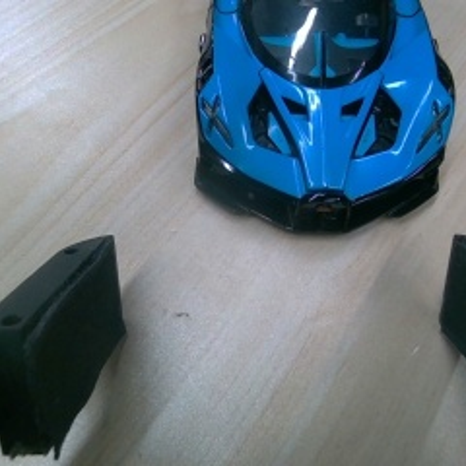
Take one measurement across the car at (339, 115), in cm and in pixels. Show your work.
Real size ≈ 6.8 cm
Edge pixels: (197, 115), (453, 115)
Apparent size = 453 − 197 = 256 px
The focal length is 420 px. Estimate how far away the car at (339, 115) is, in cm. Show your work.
Depth = focal length × real size / apparent size = 420 × 6.8 / 256 = 11.2 cm
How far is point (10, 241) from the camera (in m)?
0.11
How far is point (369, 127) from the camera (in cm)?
11.0
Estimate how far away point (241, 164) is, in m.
0.11
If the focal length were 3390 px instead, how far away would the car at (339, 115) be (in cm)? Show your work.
Depth = focal length × real size / apparent size = 3390 × 6.8 / 256 = 90.0 cm
